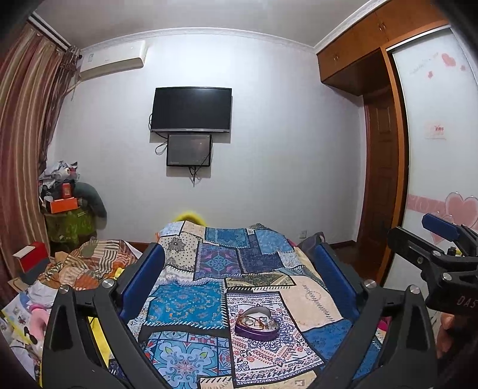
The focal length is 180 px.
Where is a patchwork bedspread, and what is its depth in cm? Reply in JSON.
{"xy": [191, 305], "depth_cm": 42.8}
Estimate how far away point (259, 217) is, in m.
1.823
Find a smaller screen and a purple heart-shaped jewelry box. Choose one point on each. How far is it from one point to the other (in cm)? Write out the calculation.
Smaller screen: at (189, 150), depth ≈ 153.3 cm
Purple heart-shaped jewelry box: at (257, 325), depth ≈ 35.0 cm
Difference across the image ≈ 83.4 cm
Depth difference = 153.3 - 35.0 = 118.3 cm
Distance = √(difference across the image² + depth difference²) = √(83.4² + 118.3²) = 144.7 cm
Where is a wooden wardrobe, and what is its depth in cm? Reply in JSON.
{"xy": [385, 144], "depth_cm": 154.2}
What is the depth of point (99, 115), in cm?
136.6
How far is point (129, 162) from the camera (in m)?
1.507
